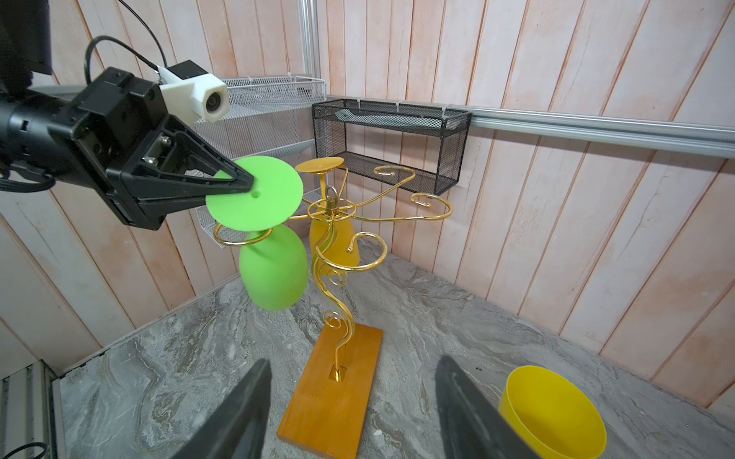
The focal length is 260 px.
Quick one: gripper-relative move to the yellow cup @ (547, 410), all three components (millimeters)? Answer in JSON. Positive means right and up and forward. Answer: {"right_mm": 228, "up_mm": -227, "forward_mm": 119}
